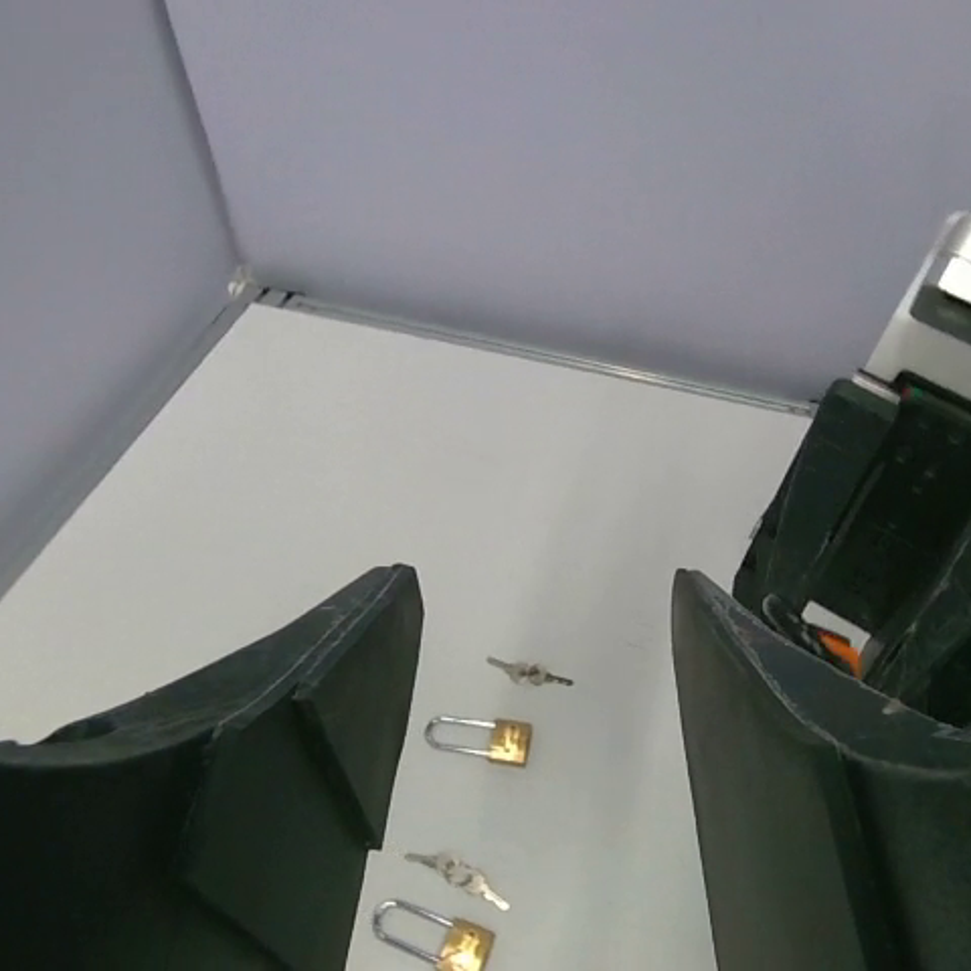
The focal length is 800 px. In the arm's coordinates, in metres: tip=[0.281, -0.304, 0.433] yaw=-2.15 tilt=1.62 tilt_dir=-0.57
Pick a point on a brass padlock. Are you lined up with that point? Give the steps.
Brass padlock: at (510, 737)
Going straight down, the gripper lands: below the picture
Gap right in the picture ≈ -0.015 m
Gap up in the picture ≈ 0.154 m
Picture right, in the arm's axes = (cos(yaw), sin(yaw)) = (cos(-2.15), sin(-2.15)) = (-0.547, -0.837)
Picture up, in the arm's axes = (-sin(yaw), cos(yaw)) = (0.837, -0.547)
Move = gap right × picture right + gap up × picture up = -0.015 × (-0.547, -0.837) + 0.154 × (0.837, -0.547) = (0.137, -0.072) m
New position = tip + move = (0.281, -0.304) + (0.137, -0.072) = (0.418, -0.376) m
Length of the move = √(0.137² + (-0.072)²) = 0.155 m
Lined up (within 0.02 m)? 0.155 ≥ 0.02, so no
